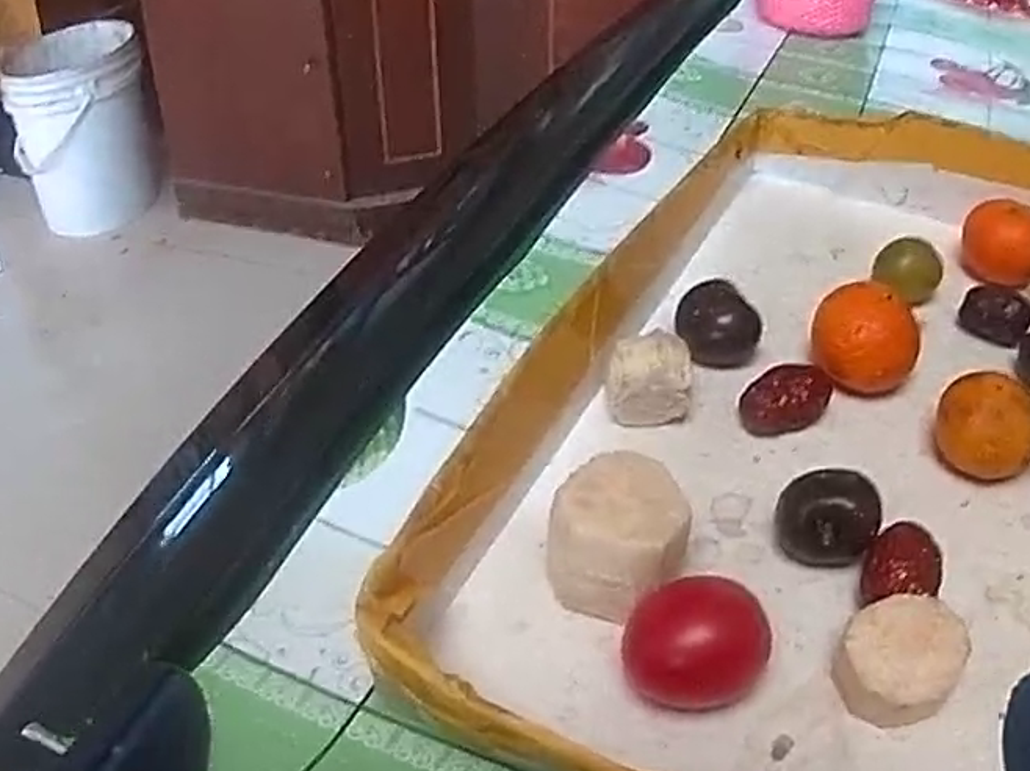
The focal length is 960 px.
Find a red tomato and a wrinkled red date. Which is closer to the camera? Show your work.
Red tomato: at (698, 638), depth ≈ 19.5 cm
Wrinkled red date: at (786, 398), depth ≈ 27.4 cm
Comparison: 19.5 < 27.4
Closer to the camera: red tomato
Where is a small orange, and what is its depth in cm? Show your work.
Pixel: (864, 335)
Endpoints: (865, 280), (865, 393)
Size in pixels = 393 - 280 = 113 px
True size ≈ 3.4 cm
Depth = focal length * true size / size in pixels = 960 * 3.4 / 113 = 28.9 cm
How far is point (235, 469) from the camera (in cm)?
25.3
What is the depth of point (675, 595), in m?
0.202
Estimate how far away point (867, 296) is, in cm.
28.5
